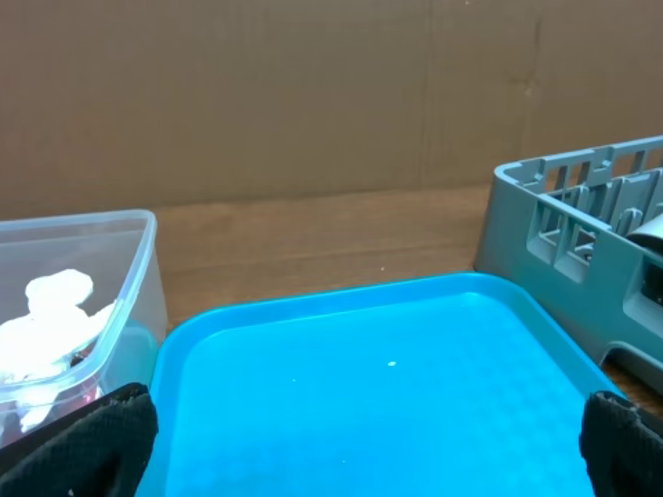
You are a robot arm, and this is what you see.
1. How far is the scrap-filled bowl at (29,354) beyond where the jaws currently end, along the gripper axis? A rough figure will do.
Approximately 5 inches
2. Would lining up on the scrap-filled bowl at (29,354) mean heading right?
No
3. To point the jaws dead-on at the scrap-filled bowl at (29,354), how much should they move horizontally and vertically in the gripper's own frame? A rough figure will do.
Left: 7 inches, down: 3 inches
